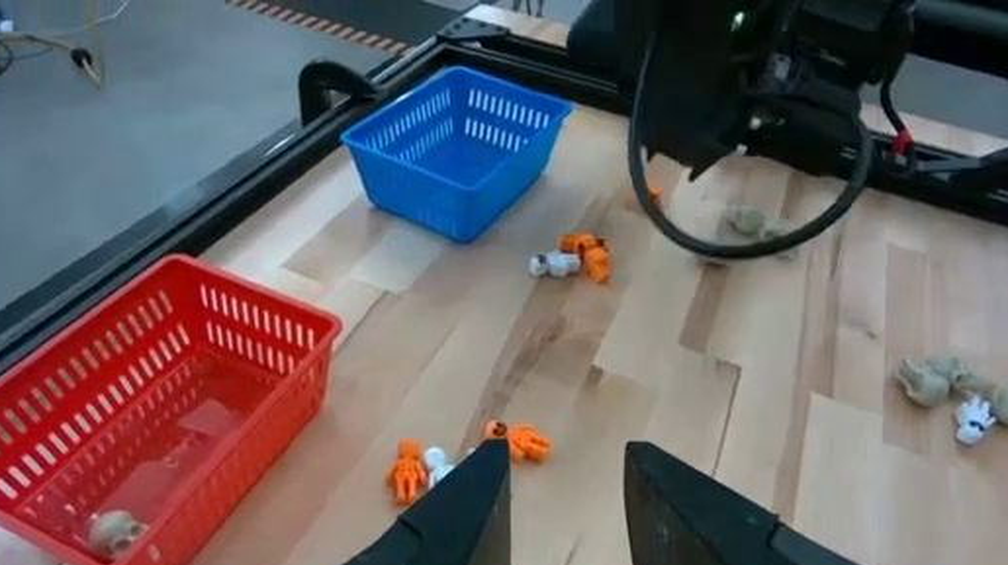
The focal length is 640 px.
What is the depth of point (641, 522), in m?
0.095
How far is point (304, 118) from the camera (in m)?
0.572
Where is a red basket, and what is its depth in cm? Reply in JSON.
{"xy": [143, 417], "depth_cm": 33.7}
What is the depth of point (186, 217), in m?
0.426
